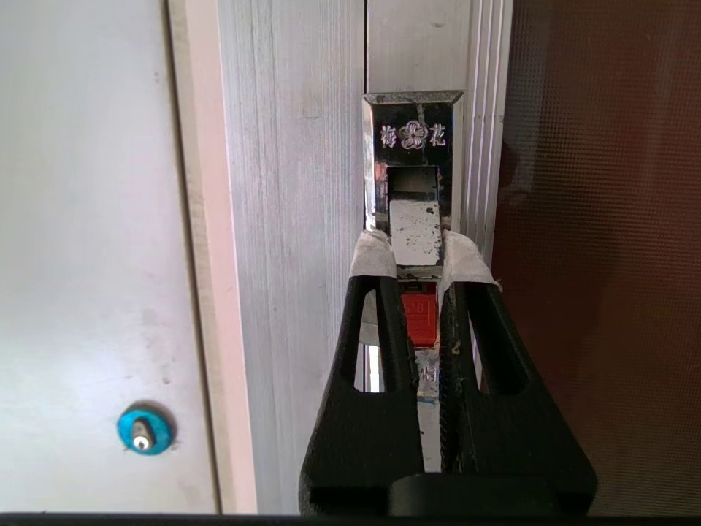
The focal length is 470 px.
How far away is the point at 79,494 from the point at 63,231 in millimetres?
260

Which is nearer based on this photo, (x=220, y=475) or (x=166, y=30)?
(x=166, y=30)

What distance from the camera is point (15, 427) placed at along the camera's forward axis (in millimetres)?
445

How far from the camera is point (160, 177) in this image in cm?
36.5

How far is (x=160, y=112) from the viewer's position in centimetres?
34.8

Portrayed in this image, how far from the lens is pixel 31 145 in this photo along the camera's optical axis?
365 mm

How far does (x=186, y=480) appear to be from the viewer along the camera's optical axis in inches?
17.57

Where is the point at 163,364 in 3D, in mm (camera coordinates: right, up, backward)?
(-161, -88, -414)

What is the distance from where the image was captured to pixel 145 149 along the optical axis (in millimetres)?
358

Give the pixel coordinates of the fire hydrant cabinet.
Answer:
[295, 219]

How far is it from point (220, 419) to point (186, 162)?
8.94 inches

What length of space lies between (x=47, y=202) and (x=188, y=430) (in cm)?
22.6

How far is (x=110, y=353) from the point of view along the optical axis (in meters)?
0.416

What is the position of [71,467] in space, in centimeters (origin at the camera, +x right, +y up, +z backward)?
(-26.3, -19.2, -45.3)

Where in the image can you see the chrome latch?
[414, 183]

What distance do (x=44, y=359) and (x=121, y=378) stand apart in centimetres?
6.8

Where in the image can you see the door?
(667,256)

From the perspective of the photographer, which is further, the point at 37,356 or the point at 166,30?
the point at 37,356

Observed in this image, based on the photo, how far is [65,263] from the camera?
0.394 m

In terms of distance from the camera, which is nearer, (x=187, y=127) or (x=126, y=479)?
(x=187, y=127)
